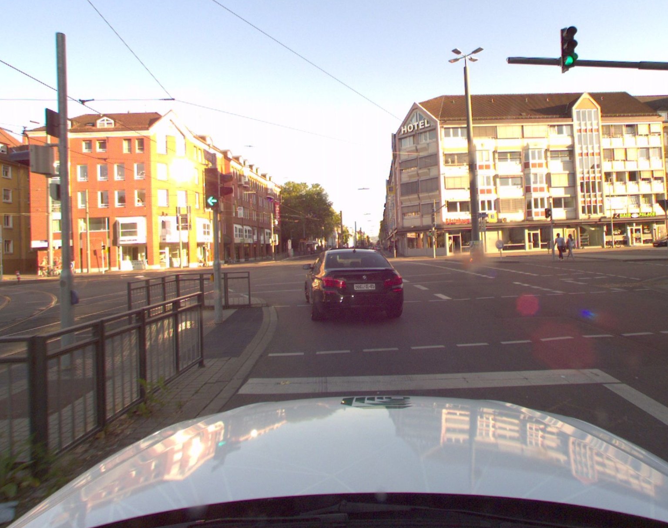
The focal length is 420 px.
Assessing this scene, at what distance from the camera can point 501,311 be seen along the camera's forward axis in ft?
29.1

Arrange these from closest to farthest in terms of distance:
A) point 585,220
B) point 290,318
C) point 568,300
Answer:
point 290,318 < point 568,300 < point 585,220

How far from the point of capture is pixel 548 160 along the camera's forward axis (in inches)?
1980

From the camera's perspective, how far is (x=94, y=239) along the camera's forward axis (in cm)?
5332

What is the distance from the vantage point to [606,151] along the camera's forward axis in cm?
4990

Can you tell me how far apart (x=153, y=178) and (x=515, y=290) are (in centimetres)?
5020

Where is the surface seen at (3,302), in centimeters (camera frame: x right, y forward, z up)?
(-1259, 1757, -138)

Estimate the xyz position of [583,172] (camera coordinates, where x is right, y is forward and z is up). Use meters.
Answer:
(31.36, 49.58, 11.25)

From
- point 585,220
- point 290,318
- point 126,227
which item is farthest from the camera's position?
point 126,227

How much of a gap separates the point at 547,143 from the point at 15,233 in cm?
7077

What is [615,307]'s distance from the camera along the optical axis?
8870 mm

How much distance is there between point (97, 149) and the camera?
5339cm

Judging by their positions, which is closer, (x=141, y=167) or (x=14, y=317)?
(x=14, y=317)

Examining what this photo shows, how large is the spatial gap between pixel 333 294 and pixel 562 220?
5071 centimetres

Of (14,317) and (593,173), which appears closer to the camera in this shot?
(14,317)

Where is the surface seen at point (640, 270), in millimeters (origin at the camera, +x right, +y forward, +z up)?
(12882, 16683, -291)

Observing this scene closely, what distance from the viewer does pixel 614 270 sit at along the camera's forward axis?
56.8ft

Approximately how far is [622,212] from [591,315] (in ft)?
169

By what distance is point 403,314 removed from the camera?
8.50 meters

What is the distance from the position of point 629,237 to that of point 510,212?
1574 centimetres

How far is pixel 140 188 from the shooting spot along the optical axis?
53.0 metres

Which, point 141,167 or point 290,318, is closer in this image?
point 290,318

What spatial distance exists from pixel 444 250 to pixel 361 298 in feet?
150
